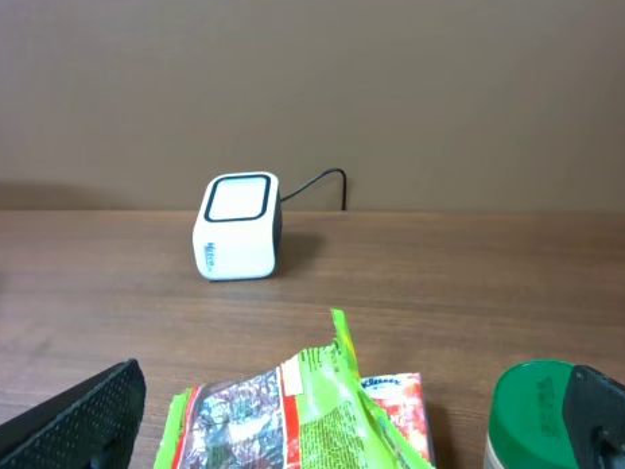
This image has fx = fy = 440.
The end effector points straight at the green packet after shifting 3.8 cm to the left and 15.0 cm down.
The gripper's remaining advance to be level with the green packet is 12.3 cm.
